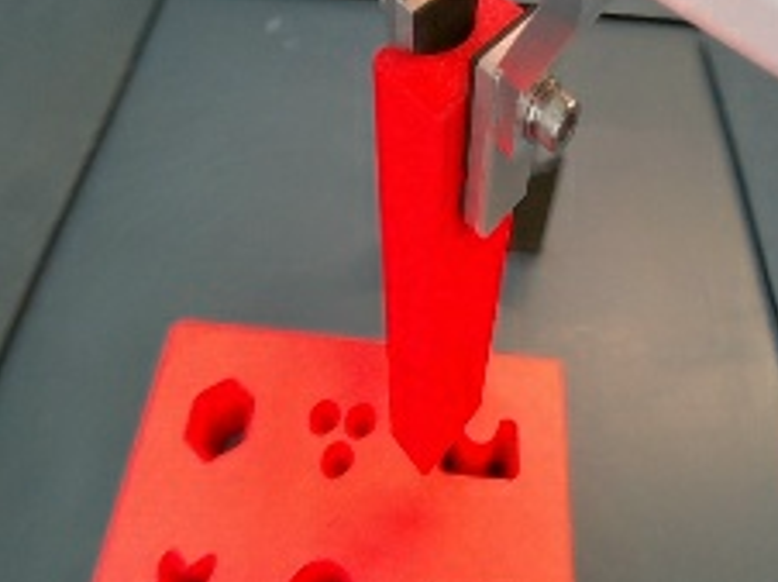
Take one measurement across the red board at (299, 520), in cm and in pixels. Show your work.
Physical size ≈ 22.6 cm
Edges: (115, 520), (566, 520)
Size in pixels = 566 - 115 = 451 px
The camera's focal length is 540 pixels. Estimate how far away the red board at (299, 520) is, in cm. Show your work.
Depth = focal length × physical size / size in pixels = 540 × 22.6 / 451 = 27.1 cm
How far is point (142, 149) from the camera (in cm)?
44.2
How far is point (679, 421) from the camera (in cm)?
35.1
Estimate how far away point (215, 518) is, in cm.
26.8
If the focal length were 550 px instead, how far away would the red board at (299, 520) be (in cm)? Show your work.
Depth = focal length × physical size / size in pixels = 550 × 22.6 / 451 = 27.6 cm
